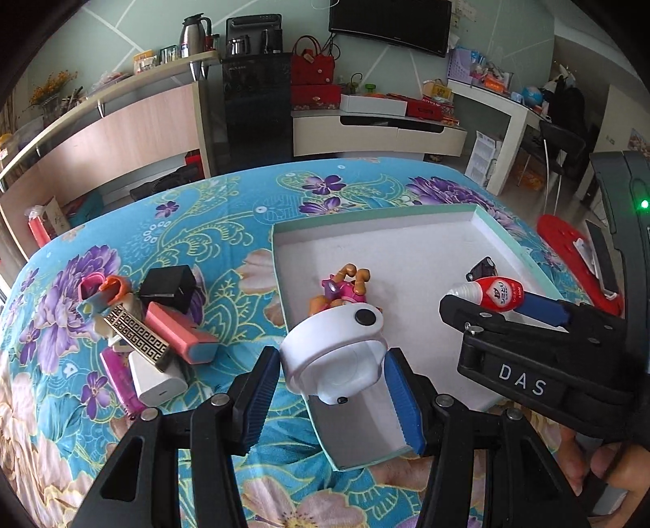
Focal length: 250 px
Query: What depth does the camera see the white round gadget near column 339, row 340 at in mm?
Result: Estimated at 100 millimeters.
Query: How wide is the white round gadget near column 339, row 340 where the fingers would close on it in mm?
Result: Maybe 51 millimeters.
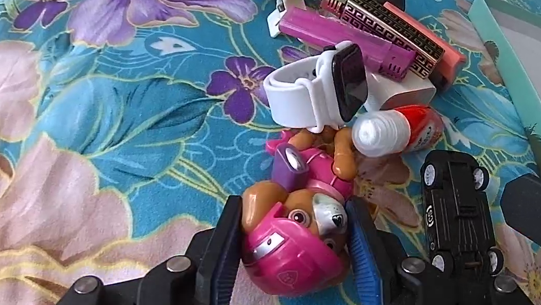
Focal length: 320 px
Query: What depth does the camera see the flowered cloth near column 81, row 114 at in mm?
Result: Estimated at 146 millimeters.
Query: How wide is the white smartwatch near column 316, row 91 where the fingers would close on it in mm?
Result: Maybe 45 millimeters.
